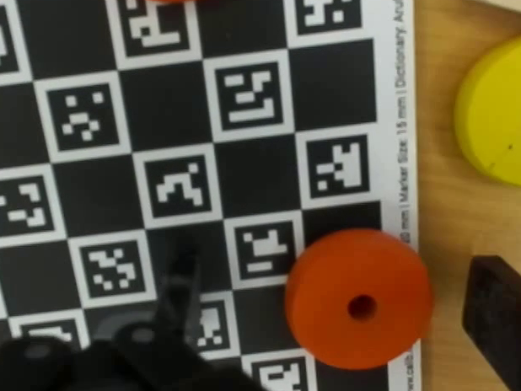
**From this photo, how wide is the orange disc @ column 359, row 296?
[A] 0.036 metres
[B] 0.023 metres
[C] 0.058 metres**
A

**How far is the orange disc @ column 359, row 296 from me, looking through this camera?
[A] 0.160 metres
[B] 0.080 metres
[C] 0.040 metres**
A

